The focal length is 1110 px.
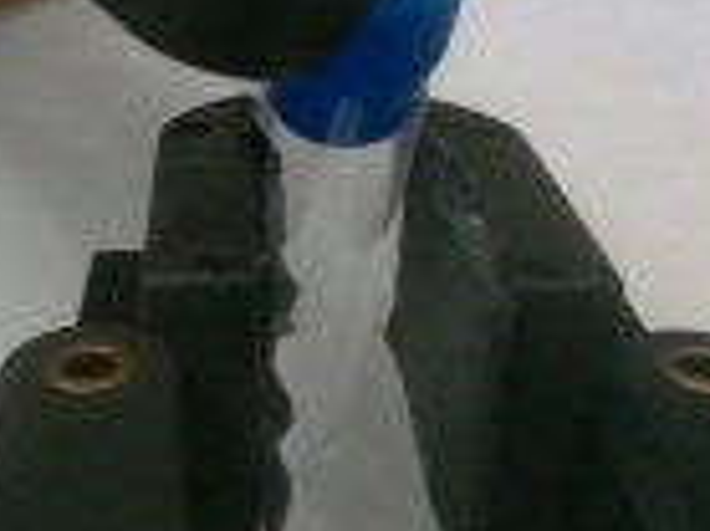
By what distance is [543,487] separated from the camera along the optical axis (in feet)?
0.271

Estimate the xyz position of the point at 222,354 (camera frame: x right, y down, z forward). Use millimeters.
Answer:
(-9, 6, 76)

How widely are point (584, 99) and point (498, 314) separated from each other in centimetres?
20.5

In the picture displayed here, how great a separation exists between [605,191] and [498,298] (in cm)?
18.9

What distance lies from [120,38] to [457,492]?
0.679ft

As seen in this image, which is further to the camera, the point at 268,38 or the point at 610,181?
the point at 610,181

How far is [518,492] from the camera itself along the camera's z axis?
83 mm

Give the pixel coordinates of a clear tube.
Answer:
[329,227]

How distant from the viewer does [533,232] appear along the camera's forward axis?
84 mm

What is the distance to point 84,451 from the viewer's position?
63 millimetres

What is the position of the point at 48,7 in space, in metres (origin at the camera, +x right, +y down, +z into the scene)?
(-0.078, -0.066, 0.272)

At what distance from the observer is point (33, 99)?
25.7 centimetres

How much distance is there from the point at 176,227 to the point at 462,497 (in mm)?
29

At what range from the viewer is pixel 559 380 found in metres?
0.079

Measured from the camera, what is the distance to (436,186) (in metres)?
0.093

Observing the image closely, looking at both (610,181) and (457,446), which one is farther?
(610,181)

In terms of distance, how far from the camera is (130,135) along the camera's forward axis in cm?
25.4
